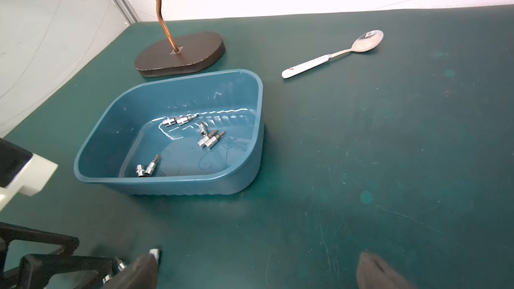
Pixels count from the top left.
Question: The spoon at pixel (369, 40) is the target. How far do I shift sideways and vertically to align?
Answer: 20.3 cm right; 8.2 cm up.

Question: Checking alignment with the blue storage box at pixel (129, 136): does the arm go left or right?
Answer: Left.

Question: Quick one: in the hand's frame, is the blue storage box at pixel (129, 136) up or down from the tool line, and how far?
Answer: 5.3 cm down.

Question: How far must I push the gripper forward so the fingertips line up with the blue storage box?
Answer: About 26.2 cm.

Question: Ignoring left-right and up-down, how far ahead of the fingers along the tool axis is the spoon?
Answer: About 35.4 cm.

